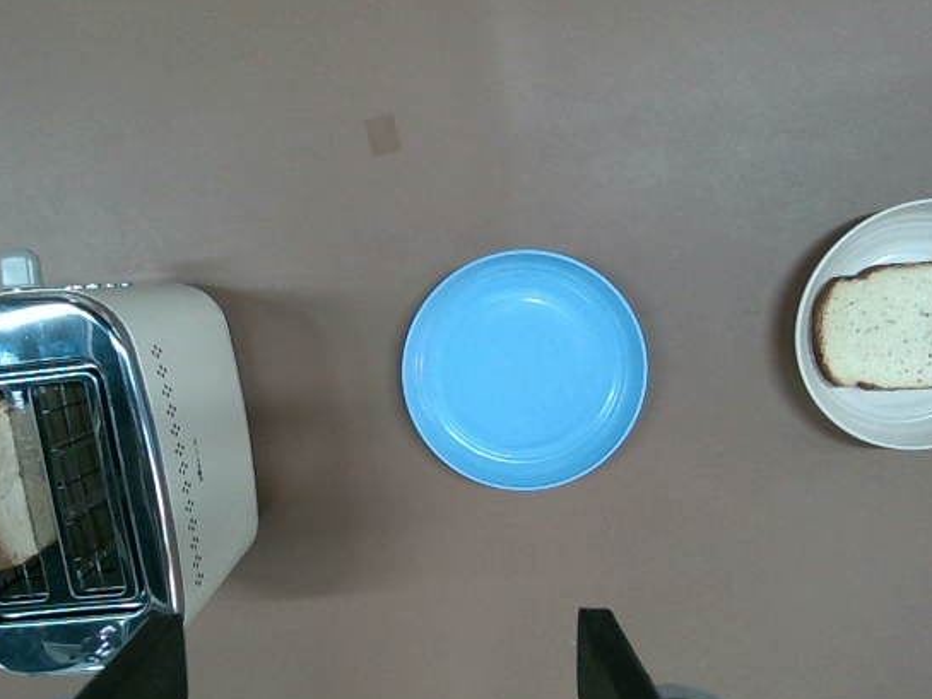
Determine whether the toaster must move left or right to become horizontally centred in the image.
right
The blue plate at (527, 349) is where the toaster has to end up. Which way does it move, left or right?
right
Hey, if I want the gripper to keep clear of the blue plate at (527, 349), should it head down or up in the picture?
down
